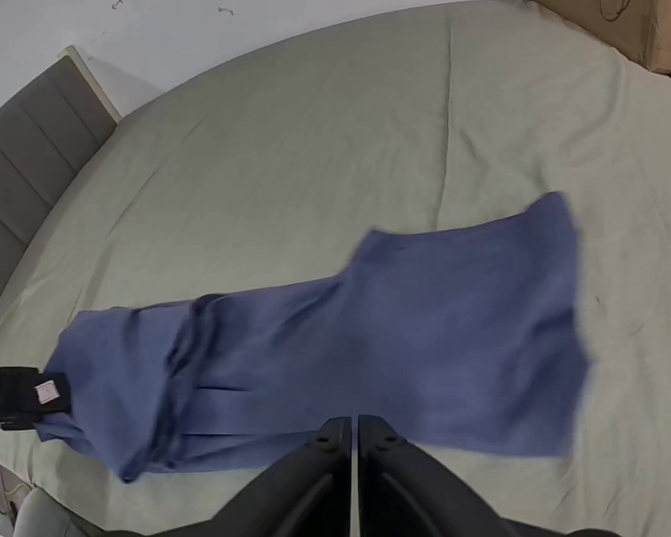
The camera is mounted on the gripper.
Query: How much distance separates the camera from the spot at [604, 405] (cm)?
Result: 15.6 centimeters
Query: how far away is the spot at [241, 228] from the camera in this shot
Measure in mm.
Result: 359 millimeters
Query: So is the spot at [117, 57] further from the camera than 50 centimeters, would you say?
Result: yes
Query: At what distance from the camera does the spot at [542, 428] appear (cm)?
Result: 16.2 centimeters
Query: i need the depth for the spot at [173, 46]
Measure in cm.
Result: 89.8 centimeters
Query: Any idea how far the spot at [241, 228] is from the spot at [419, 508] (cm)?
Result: 33.8 centimeters
